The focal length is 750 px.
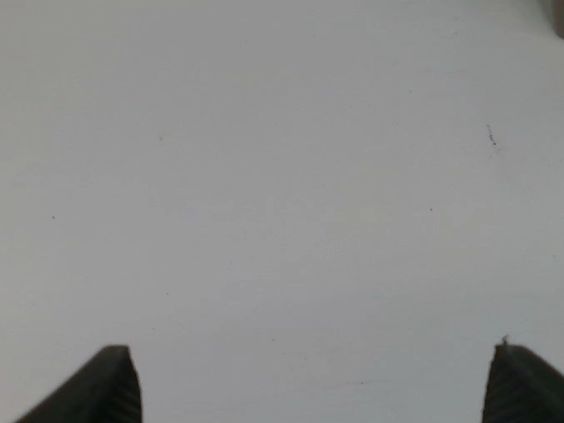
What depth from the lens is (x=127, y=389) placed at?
108mm

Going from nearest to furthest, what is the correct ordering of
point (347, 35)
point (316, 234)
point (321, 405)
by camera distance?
point (321, 405)
point (316, 234)
point (347, 35)

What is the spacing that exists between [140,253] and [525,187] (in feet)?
0.59

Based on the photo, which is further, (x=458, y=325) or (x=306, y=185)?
(x=306, y=185)

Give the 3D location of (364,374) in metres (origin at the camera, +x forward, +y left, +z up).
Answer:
(0.285, -0.031, -0.062)

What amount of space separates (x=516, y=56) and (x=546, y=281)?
15.5 cm

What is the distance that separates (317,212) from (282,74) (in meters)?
0.12

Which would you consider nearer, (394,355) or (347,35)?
(394,355)

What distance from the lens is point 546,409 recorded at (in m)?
0.09

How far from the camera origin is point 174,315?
322 millimetres

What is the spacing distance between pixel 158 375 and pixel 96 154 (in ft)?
0.51

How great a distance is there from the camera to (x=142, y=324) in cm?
32.1

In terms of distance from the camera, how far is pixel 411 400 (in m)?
0.27

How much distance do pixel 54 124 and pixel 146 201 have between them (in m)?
0.10

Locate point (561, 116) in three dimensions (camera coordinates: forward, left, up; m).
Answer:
(0.365, -0.136, 0.046)

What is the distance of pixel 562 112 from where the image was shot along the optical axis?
1.203 ft

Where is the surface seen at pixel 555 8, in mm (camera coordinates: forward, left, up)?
(382, -139, 104)

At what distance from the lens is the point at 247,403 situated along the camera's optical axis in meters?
0.28

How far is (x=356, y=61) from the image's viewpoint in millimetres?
430

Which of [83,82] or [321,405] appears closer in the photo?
[321,405]

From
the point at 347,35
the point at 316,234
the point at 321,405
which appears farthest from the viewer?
the point at 347,35

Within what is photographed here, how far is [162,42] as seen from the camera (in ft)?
1.57

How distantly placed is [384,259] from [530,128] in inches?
4.19
